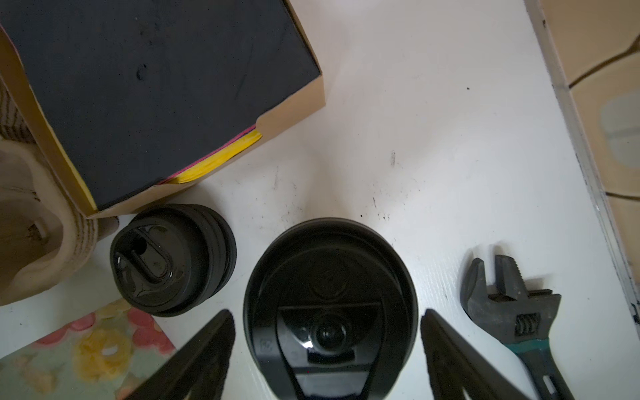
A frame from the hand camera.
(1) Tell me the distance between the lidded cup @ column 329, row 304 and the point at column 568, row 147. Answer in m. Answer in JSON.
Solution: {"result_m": 0.286}
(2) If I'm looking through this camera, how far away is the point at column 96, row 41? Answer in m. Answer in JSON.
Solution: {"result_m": 0.174}
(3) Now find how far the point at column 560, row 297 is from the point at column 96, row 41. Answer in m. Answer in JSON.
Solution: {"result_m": 0.443}
